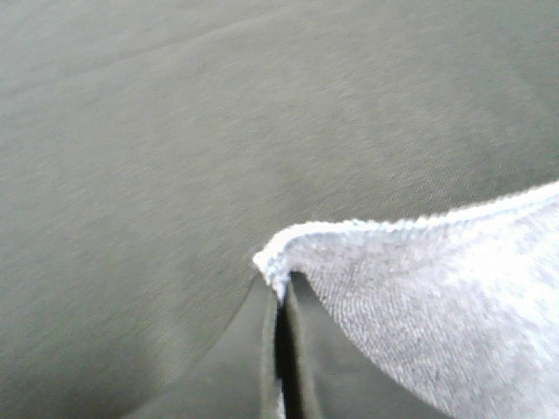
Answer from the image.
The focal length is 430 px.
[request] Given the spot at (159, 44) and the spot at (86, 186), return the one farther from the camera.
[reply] The spot at (159, 44).
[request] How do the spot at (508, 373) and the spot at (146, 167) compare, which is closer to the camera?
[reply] The spot at (508, 373).
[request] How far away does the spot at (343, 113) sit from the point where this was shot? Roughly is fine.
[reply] 34 cm.
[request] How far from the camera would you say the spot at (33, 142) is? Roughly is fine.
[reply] 38 cm.
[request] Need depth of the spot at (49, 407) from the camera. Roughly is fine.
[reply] 24 cm.
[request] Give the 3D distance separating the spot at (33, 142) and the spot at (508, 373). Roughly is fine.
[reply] 39 cm.
